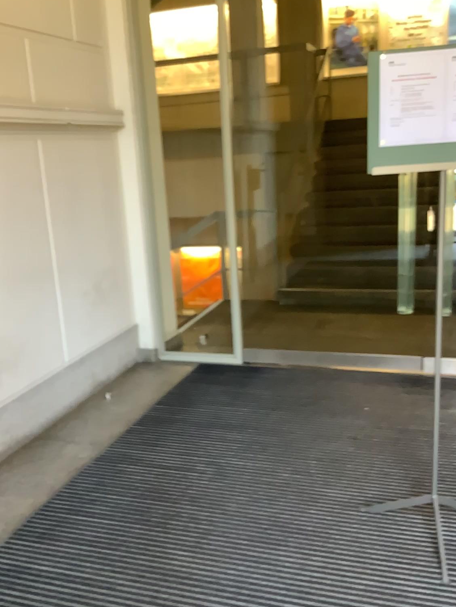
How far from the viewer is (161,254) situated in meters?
4.93

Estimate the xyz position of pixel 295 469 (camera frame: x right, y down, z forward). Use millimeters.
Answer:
(324, 803, 3147)

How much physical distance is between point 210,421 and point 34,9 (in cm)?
252

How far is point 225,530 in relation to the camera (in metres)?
2.67

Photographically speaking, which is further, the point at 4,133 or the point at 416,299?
the point at 416,299

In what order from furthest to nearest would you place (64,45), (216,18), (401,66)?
(216,18) > (64,45) > (401,66)

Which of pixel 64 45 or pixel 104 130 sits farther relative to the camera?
pixel 104 130

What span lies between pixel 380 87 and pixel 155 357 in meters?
3.11

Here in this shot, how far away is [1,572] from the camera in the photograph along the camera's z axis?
8.00ft

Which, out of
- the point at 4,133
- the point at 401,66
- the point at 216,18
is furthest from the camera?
the point at 216,18

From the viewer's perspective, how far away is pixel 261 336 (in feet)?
16.2

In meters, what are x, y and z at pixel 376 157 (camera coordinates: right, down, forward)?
(0.52, -0.51, 2.30)

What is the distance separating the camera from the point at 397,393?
159 inches

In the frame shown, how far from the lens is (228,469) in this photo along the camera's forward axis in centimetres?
318

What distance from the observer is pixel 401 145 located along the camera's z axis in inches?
88.2

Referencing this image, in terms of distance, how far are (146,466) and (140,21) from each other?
9.96 ft

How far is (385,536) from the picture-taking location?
2.58 metres

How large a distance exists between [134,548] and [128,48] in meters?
3.32

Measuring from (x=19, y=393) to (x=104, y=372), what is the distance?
0.95m

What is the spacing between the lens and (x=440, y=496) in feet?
9.48

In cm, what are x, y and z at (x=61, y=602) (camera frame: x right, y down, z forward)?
(-59, 105, 226)

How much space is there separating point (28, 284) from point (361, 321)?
239 centimetres

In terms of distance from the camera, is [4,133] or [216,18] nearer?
[4,133]
